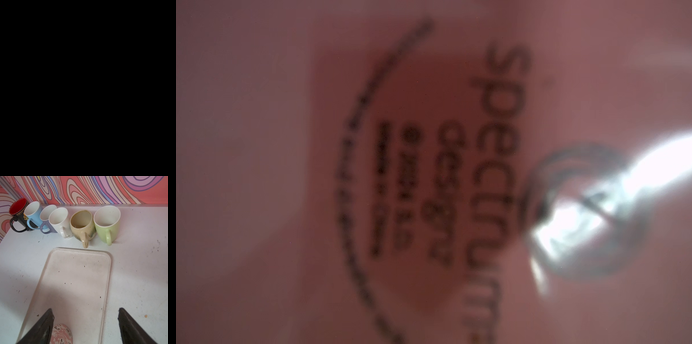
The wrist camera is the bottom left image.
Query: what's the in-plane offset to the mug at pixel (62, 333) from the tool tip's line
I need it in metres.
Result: left: 0.056, down: 0.193
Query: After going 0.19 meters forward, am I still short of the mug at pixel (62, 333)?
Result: Nope
